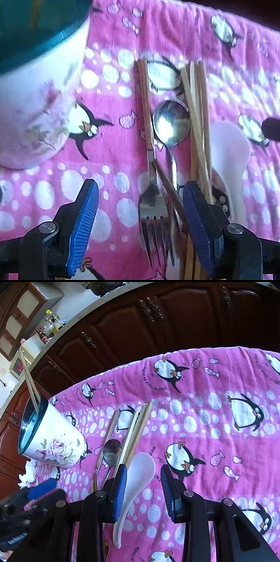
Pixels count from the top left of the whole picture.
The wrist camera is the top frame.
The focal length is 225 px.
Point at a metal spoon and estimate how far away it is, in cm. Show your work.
Pixel: (172, 121)
Edge pixels: (170, 99), (177, 189)
Size in pixels = √((177 − 170)² + (189 − 99)²) = 90 px
Real size ≈ 8.4 cm
Depth = focal length × real size / size in pixels = 225 × 8.4 / 90 = 21.0 cm
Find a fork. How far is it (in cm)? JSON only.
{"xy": [154, 212], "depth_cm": 16.7}
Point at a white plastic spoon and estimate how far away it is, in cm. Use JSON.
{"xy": [230, 150], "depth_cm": 20.8}
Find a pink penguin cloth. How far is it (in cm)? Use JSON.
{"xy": [270, 70], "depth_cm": 27.9}
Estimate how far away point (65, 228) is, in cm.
7.8
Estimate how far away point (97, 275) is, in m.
0.13
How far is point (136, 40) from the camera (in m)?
0.24
